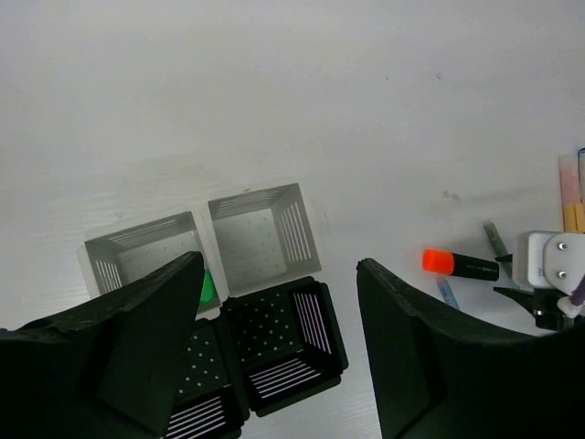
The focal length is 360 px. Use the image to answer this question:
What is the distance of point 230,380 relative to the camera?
0.26 m

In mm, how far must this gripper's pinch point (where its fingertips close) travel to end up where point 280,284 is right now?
127

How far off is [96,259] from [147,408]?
195 millimetres

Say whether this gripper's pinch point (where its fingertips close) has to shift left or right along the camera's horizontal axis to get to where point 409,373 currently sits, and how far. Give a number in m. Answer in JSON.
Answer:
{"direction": "right", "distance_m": 0.033}

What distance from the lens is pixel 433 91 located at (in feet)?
1.58

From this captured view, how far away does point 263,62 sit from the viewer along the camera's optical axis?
0.42m

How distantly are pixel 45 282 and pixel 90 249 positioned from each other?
11.6 centimetres

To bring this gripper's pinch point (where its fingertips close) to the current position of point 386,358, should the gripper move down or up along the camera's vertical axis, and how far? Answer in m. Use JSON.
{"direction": "down", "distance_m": 0.022}

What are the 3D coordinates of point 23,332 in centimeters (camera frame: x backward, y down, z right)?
(-6.7, 2.1, -5.1)

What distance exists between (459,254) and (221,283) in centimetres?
30.7

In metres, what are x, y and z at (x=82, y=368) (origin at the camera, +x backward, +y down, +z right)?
(-0.067, 0.027, -0.040)

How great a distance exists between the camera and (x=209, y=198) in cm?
27.0

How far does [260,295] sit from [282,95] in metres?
0.25

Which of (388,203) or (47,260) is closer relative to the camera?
(47,260)

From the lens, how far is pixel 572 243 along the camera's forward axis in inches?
9.73

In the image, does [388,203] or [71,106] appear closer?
[71,106]

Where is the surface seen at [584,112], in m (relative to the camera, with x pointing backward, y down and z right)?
(-0.554, -0.171, 0.455)

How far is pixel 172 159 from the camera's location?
37.3 centimetres

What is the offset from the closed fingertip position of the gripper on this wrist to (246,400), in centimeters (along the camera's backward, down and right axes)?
(-10.5, 11.0, -2.7)

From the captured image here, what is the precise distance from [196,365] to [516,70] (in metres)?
0.59

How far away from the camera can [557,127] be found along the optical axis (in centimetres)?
53.3

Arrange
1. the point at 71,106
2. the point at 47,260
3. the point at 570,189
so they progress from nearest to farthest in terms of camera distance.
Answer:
the point at 47,260
the point at 71,106
the point at 570,189

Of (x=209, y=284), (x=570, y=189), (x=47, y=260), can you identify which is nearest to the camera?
(x=209, y=284)

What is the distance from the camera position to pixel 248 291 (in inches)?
10.81

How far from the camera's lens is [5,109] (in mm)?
339

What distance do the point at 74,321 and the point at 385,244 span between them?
37.9 centimetres
